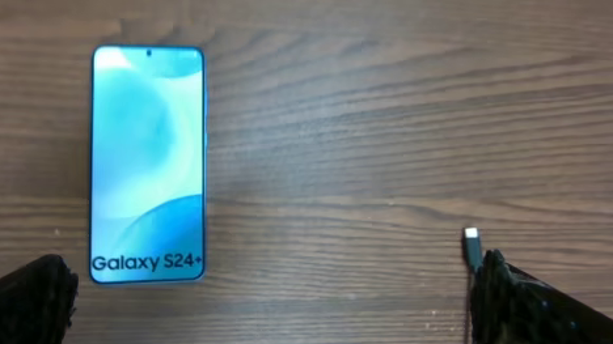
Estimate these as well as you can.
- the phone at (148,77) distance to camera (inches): 11.3
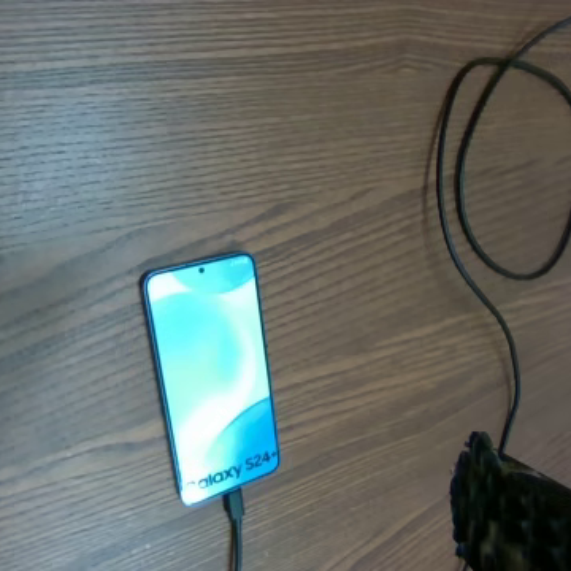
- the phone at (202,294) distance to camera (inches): 12.5
